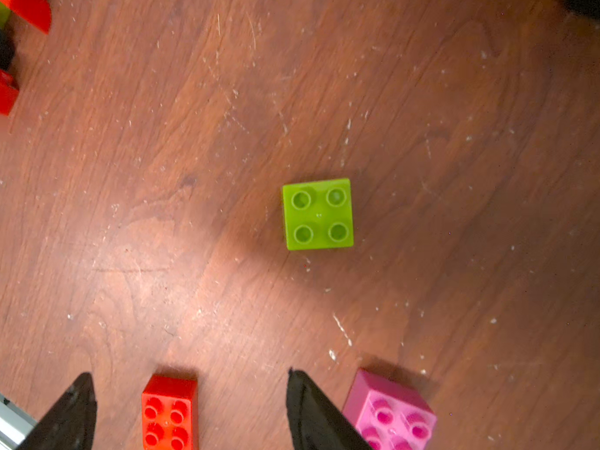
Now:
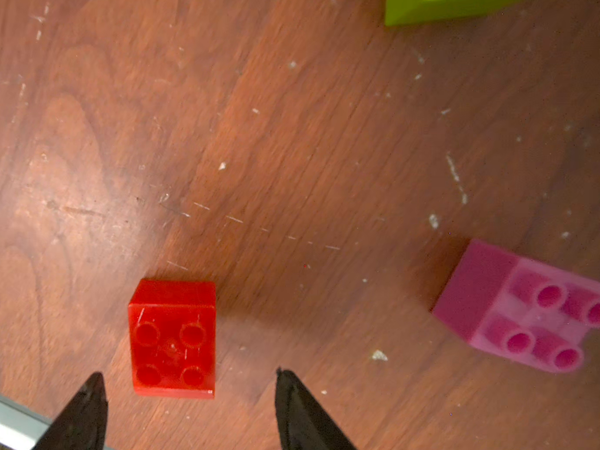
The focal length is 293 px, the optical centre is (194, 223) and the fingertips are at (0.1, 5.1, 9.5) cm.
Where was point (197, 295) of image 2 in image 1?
[181, 392]
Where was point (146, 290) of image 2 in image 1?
[153, 384]
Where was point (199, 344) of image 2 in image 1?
[180, 424]
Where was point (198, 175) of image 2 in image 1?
[185, 315]
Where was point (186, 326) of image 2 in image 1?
[172, 411]
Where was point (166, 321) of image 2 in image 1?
[161, 406]
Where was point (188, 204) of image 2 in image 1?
[181, 331]
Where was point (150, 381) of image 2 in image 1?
[152, 444]
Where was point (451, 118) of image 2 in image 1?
[332, 294]
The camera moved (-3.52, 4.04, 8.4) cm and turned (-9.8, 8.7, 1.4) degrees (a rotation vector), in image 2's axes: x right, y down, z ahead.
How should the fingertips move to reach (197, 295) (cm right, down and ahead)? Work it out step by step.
In image 1: (181, 392)
Lens distortion: small
Corrected for the turn = (181, 392) rotated by (9.8, -8.7, -1.4) degrees = (142, 334)
Parallax in x = 142 − 197 = -55 px
Pixels from centre = 142 − 194 = -52 px
Depth = (focal length × move right − pixels from centre × move ahead) / parallax = (293 × (-3.52) − (-52) × 8.4) / (-55) = (-1031.36 − (-436.8)) / (-55) = -594.56 / (-55) = 10.8 cm
Right of the camera ≈ 0.1 cm
Down from the camera ≈ 2.5 cm
From the fingertips = (right, down, depth) − fingertips = (0.1, 2.5, 10.8) − (0.1, 5.1, 9.5) = (0.0, -2.6, 1.3) cm
Between the fingers? no
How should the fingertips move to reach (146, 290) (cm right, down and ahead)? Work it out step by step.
In image 1: (153, 384)
Lens distortion: small, but non-square pixels can throw off triangulation
Depth by eye ≈ 11.2 cm
Right of the camera ≈ -1.8 cm
Down from the camera ≈ 2.4 cm
From the fingertips = (right, down, depth) − fingertips = (-1.8, 2.4, 11.2) − (0.1, 5.1, 9.5) = (-1.9, -2.7, 1.7) cm
Between the fingers? no
